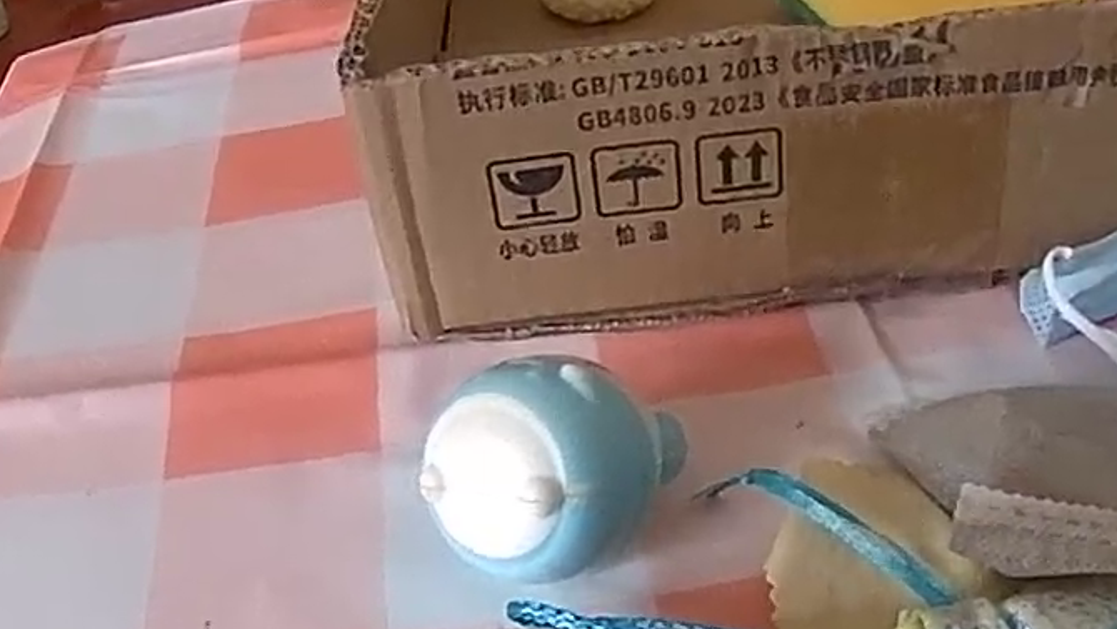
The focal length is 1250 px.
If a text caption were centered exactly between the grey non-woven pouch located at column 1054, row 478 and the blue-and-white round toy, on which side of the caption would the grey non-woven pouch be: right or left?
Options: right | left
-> right
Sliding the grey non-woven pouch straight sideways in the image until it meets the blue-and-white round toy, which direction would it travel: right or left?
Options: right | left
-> left
